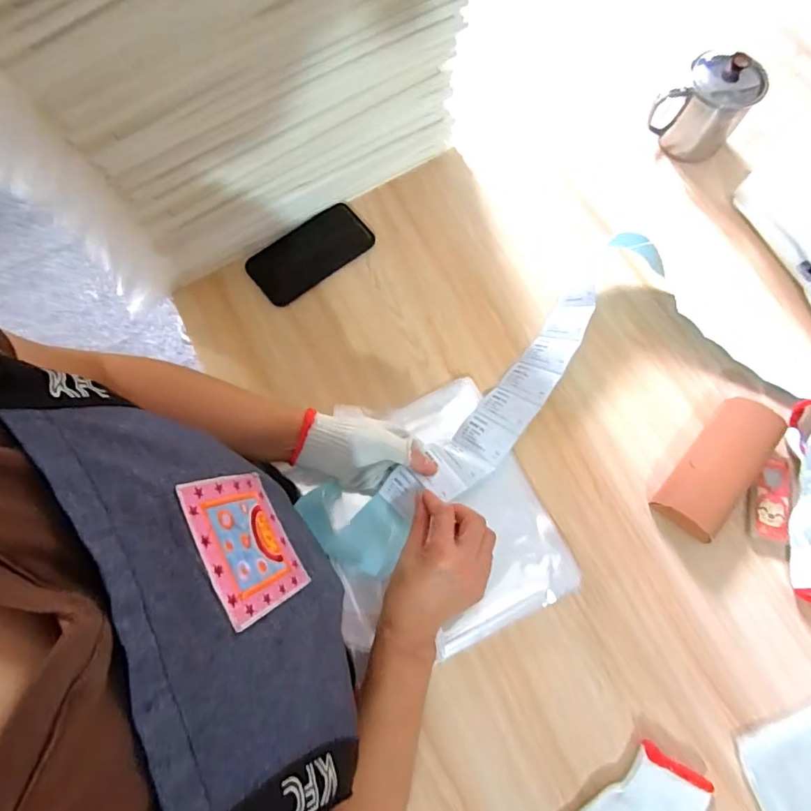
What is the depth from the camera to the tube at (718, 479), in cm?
51.2
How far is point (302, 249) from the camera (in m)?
0.605
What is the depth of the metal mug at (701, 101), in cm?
61.3
